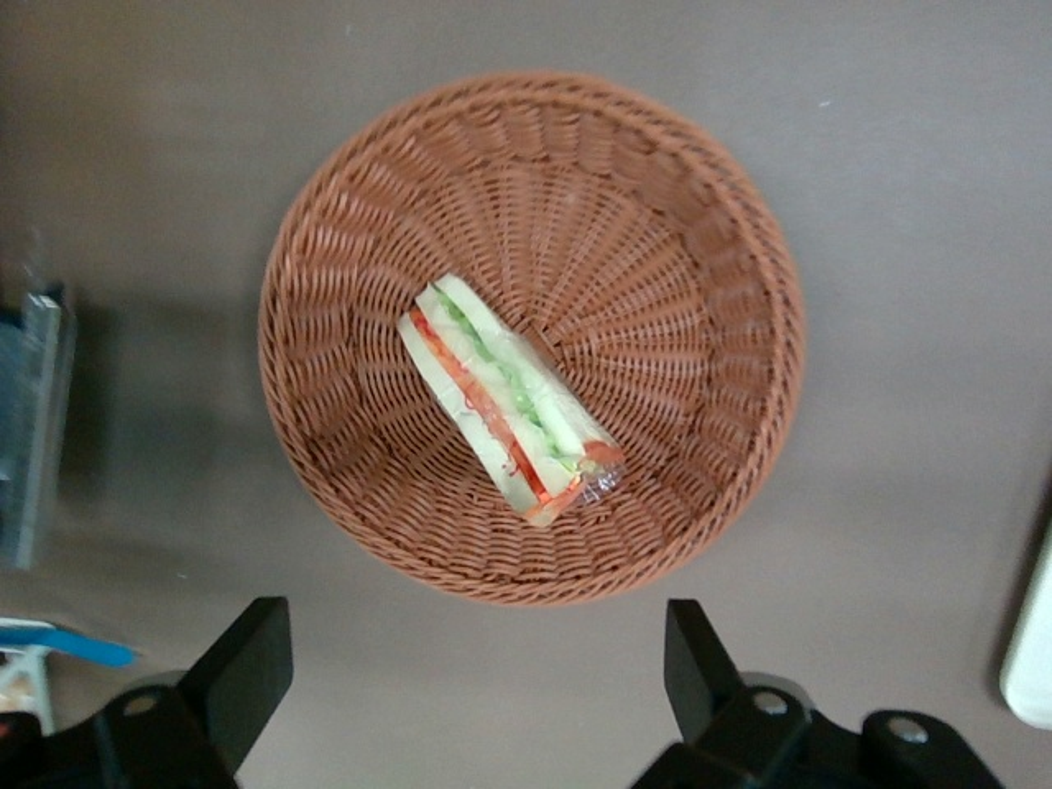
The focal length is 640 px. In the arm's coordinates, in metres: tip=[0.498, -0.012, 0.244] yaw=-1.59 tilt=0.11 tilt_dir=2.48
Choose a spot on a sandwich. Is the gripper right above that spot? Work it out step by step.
Sandwich: at (512, 401)
Where the gripper would land: (520, 444)
Error right in the picture: about -0.005 m
Error up in the picture: about 0.016 m
Picture right, in the arm's axes = (cos(yaw), sin(yaw)) = (cos(-1.59), sin(-1.59)) = (-0.019, -1.000)
Picture up, in the arm's axes = (-sin(yaw), cos(yaw)) = (1.000, -0.019)
Move = error right * picture right + error up * picture up = -0.005 * (-0.019, -1.000) + 0.016 * (1.000, -0.019) = (0.016, 0.005) m
New position = tip + move = (0.498, -0.012) + (0.016, 0.005) = (0.514, -0.007) m
Distance to move = sqrt(0.016^2 + 0.005^2) = 0.017 m
Lined up (within 0.02 m)? 0.017 < 0.02, so yes
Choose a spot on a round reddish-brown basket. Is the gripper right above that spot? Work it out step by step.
Round reddish-brown basket: at (691, 249)
Where the gripper would land: (520, 444)
Error right in the picture: about 0.090 m
Error up in the picture: about 0.085 m
Picture right, in the arm's axes = (cos(yaw), sin(yaw)) = (cos(-1.59), sin(-1.59)) = (-0.019, -1.000)
Picture up, in the arm's axes = (-sin(yaw), cos(yaw)) = (1.000, -0.019)
Move = error right * picture right + error up * picture up = 0.090 * (-0.019, -1.000) + 0.085 * (1.000, -0.019) = (0.083, -0.092) m
New position = tip + move = (0.498, -0.012) + (0.083, -0.092) = (0.581, -0.104) m
Distance to move = sqrt(0.083^2 + (-0.092)^2) = 0.124 m
Lined up (within 0.02 m)? 0.124 >= 0.02, so no
